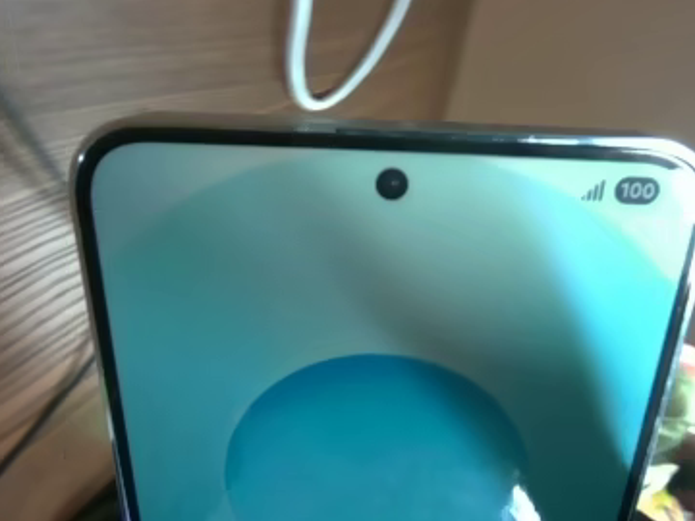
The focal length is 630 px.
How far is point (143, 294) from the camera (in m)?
0.075
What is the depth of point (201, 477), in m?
0.086
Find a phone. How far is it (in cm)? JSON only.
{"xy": [394, 294], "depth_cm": 7.5}
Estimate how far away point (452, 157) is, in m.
0.069
